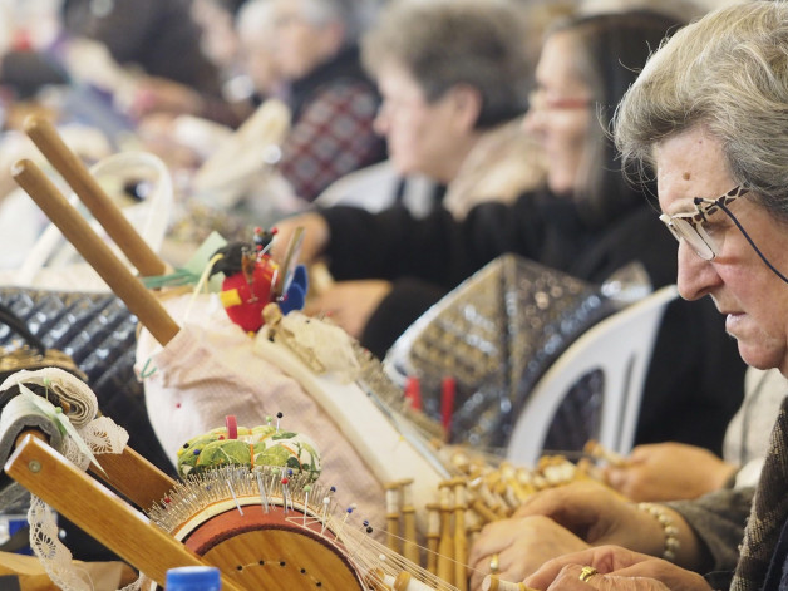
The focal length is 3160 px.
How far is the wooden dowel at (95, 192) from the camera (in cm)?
225.1
